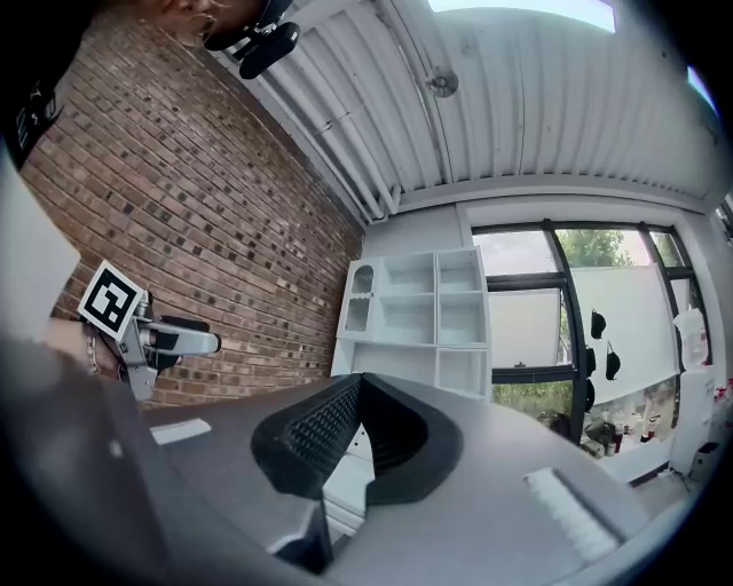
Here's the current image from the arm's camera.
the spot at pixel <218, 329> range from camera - 65.3 centimetres
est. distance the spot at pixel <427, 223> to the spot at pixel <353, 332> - 131.6 centimetres
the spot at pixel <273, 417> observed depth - 5.8 centimetres
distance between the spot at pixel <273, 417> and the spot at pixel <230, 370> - 94.2 centimetres
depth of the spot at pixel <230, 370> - 67.9 centimetres
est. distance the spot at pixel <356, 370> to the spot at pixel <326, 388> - 142.6 centimetres
